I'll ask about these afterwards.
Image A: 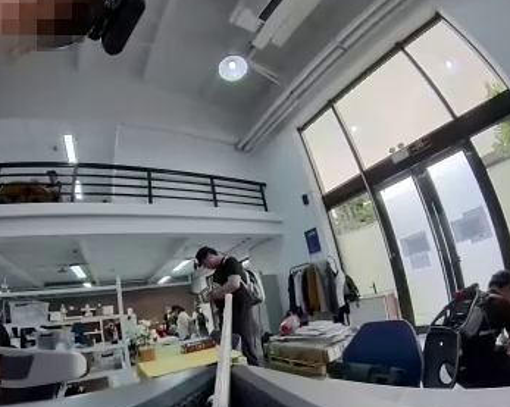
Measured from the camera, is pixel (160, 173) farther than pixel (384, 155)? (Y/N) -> Y
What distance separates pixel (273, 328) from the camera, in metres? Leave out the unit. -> 4.14
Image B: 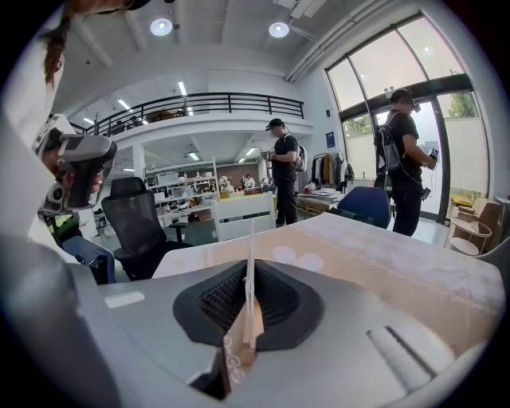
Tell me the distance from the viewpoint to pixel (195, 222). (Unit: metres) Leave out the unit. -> 3.36
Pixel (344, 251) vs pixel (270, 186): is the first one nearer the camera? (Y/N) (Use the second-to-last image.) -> Y
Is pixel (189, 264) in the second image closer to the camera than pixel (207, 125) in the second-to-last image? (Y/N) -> Y
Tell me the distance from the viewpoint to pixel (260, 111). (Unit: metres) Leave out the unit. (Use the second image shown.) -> 3.26
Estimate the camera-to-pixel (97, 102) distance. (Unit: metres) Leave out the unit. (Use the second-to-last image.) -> 4.26
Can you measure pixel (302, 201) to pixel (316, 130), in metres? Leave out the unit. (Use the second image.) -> 2.50
